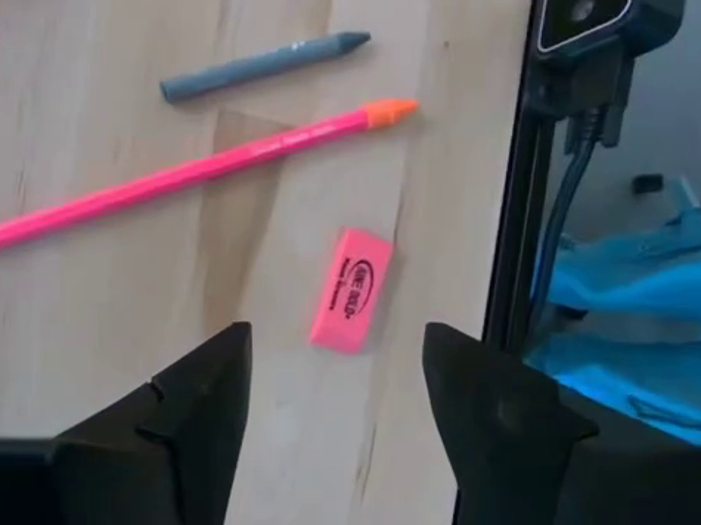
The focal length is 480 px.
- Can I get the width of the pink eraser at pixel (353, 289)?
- 0.023 meters
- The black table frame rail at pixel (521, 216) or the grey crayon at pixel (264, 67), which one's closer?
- the grey crayon
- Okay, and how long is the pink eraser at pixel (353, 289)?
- 0.052 meters
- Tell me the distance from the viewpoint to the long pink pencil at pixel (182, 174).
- 0.183 meters
